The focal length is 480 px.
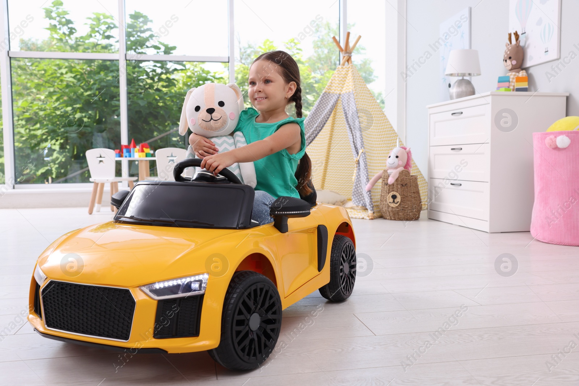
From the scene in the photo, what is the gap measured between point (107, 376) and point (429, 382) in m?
0.81

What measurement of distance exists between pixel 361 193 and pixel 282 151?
315cm

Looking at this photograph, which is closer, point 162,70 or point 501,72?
point 501,72

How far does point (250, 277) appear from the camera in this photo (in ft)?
4.00

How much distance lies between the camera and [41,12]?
6039 mm

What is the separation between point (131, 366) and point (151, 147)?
5409 mm

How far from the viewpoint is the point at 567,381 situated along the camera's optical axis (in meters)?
1.17

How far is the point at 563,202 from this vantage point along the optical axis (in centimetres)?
294

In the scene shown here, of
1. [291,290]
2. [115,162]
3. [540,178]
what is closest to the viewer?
[291,290]

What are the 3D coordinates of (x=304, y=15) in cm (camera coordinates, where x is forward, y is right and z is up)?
(655, 21, 244)

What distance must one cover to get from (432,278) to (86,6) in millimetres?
5833

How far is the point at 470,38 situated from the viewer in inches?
180

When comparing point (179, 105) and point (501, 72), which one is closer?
point (501, 72)

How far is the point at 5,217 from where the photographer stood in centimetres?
482

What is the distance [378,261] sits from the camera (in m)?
2.57

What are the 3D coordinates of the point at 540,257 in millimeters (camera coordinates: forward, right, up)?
(2621, 1386, -355)

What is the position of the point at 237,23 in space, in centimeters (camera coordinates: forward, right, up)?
(643, -71, 230)

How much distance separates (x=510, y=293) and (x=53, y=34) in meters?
6.22

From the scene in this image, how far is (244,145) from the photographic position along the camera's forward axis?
160cm

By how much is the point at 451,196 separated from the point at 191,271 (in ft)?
10.9

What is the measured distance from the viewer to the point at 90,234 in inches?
51.4

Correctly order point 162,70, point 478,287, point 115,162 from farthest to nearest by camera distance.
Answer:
point 162,70 > point 115,162 > point 478,287

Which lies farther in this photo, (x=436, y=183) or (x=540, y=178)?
(x=436, y=183)
